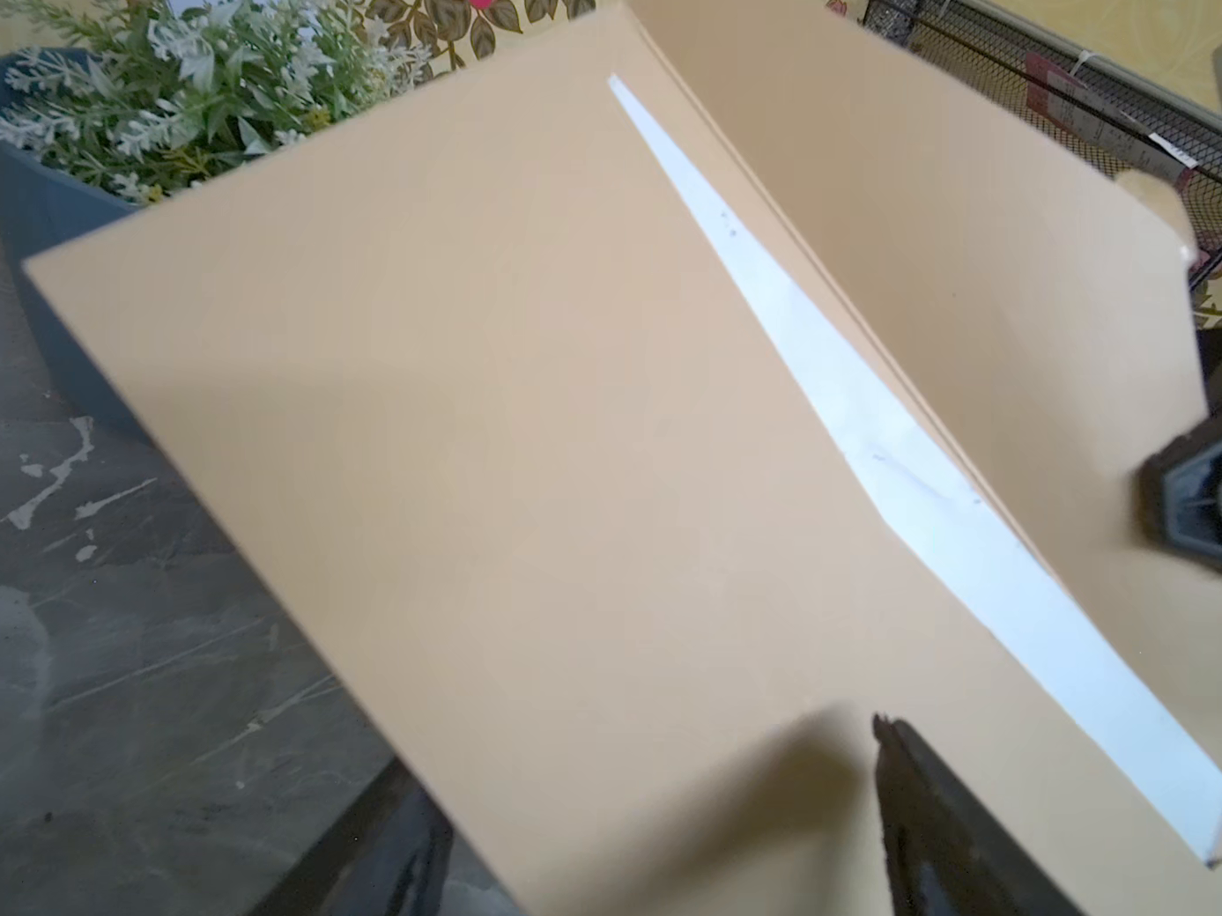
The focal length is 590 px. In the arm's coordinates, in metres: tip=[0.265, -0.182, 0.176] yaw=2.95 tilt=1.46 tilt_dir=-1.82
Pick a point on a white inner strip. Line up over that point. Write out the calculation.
White inner strip: at (931, 506)
Spot straight below the gripper: (658, 752)
Offset right in the image ≈ 0.037 m
Offset up in the image ≈ 0.033 m
Image right, in the arm's axes = (cos(yaw), sin(yaw)) = (cos(2.95), sin(2.95)) = (-0.982, 0.190)
Image up, in the arm's axes = (-sin(yaw), cos(yaw)) = (-0.190, -0.982)
Move = offset right × image right + offset up × image up = 0.037 × (-0.982, 0.190) + 0.033 × (-0.190, -0.982) = (-0.043, -0.025) m
Target = tip + move = (0.265, -0.182) + (-0.043, -0.025) = (0.222, -0.207) m
Length of the move = √((-0.043)² + (-0.025)²) = 0.050 m
Lined up before the move (within 0.02 m)? 0.050 ≥ 0.02, so no
